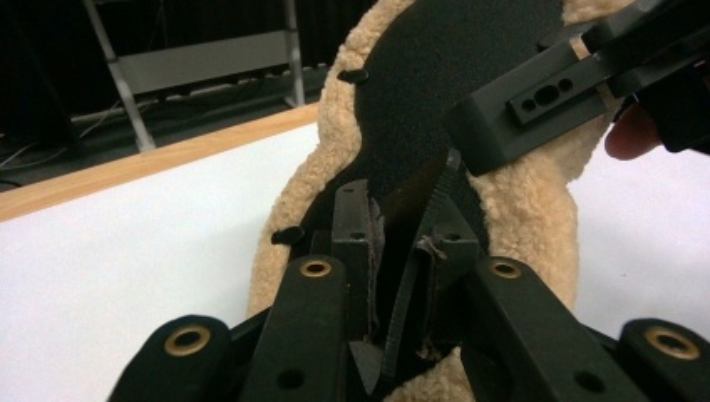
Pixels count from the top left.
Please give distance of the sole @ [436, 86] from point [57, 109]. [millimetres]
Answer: Approx. 1683 mm.
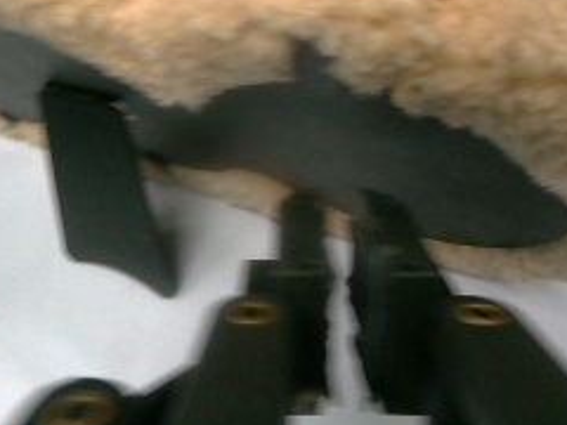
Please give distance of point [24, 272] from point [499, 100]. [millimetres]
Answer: Approx. 185 mm.
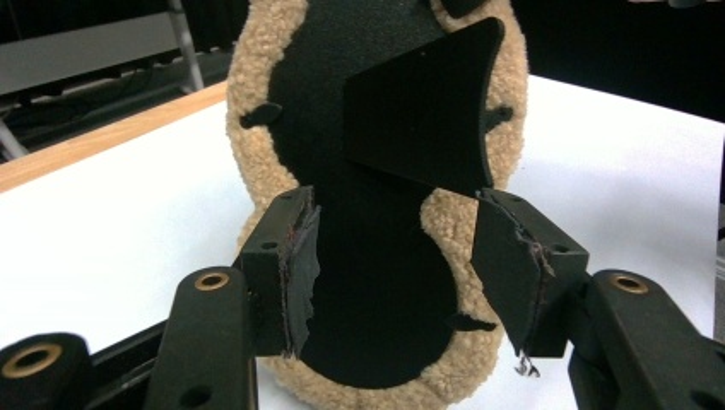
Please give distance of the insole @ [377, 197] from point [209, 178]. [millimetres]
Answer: Approx. 233 mm.
